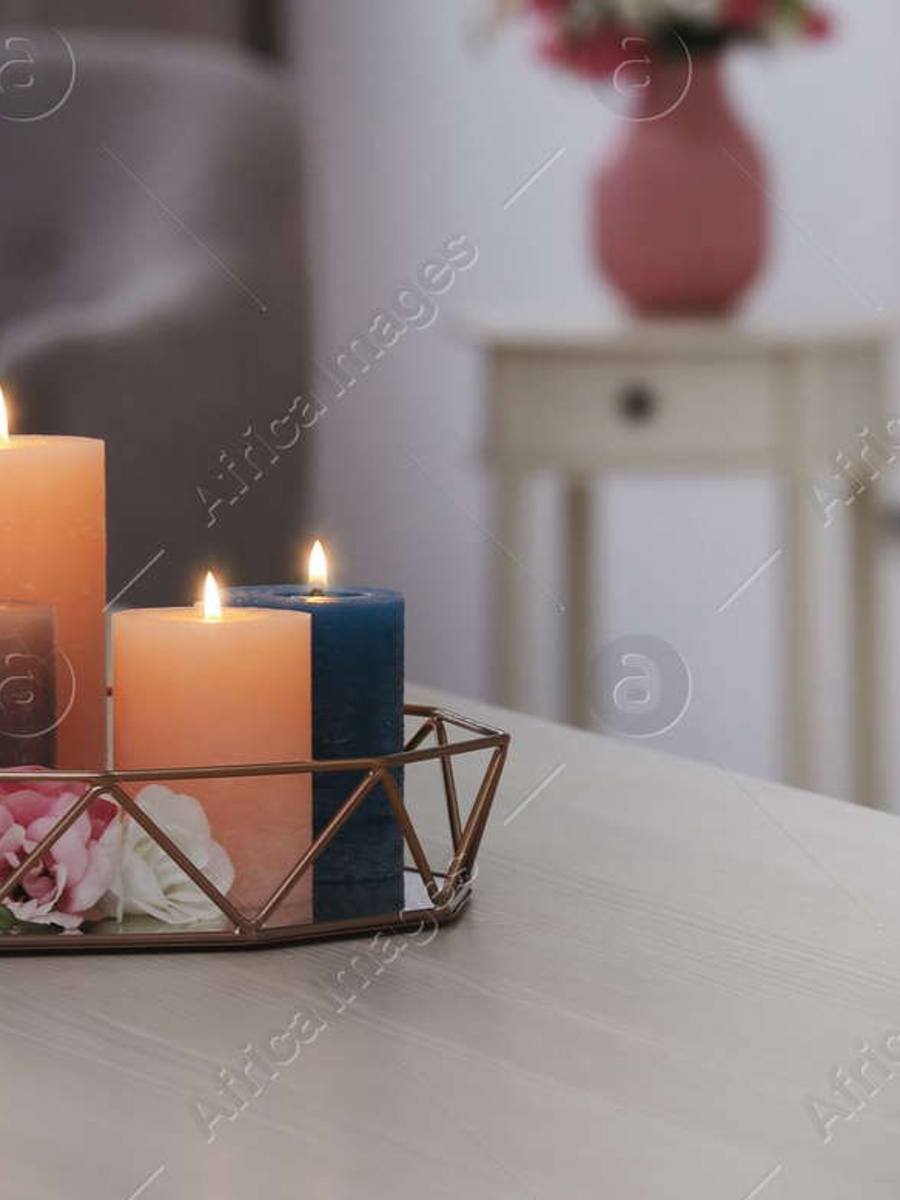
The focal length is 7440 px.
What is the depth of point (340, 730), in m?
2.583
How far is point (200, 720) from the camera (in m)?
2.553
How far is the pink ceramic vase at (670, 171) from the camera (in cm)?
578.1
